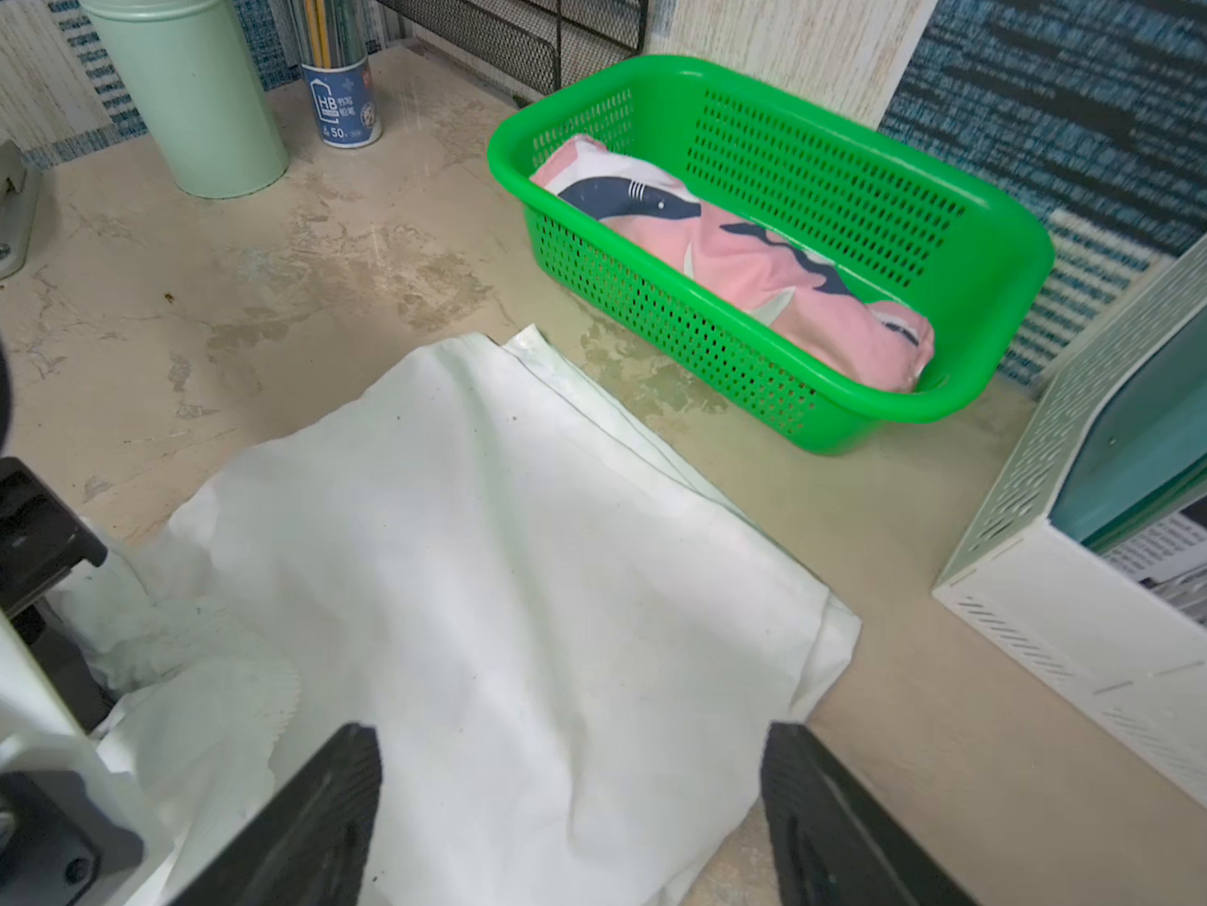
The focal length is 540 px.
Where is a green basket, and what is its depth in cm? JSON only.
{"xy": [926, 238], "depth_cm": 44.8}
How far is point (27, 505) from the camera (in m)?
0.171
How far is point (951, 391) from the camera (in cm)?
30.3
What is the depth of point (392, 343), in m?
0.430
